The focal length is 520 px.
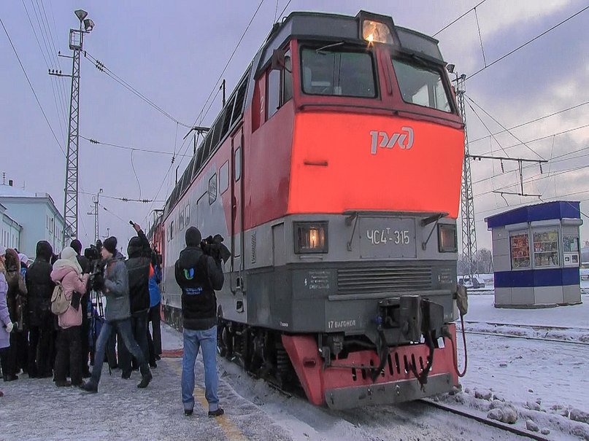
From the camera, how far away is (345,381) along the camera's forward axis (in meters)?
5.02

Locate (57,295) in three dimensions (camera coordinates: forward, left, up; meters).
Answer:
(6.57, 3.01, -0.95)

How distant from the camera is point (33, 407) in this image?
558cm

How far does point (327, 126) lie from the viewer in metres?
5.09

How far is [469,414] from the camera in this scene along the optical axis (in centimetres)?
519

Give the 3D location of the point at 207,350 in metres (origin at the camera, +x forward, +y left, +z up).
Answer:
(5.26, 0.88, -1.33)

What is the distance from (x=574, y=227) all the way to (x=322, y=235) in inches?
593

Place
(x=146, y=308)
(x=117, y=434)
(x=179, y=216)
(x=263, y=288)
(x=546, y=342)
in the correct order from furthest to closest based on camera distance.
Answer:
(x=179, y=216), (x=546, y=342), (x=146, y=308), (x=263, y=288), (x=117, y=434)

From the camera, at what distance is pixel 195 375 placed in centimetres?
743

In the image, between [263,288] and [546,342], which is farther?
[546,342]

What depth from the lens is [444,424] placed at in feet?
16.9

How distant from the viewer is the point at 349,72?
5.50 m

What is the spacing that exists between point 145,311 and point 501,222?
47.5ft

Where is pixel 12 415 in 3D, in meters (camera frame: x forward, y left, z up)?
(5.27, 2.86, -1.99)

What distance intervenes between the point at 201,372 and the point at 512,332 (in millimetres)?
7712

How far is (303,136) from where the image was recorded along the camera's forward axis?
499 centimetres

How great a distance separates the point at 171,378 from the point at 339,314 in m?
3.30

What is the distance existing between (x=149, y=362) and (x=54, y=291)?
6.88 ft

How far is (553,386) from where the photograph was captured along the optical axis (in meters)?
6.62

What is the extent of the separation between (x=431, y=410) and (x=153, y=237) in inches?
725

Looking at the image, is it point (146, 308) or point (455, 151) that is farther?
point (146, 308)

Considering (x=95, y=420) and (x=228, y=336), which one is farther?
(x=228, y=336)

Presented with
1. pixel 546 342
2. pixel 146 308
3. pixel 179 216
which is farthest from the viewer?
pixel 179 216
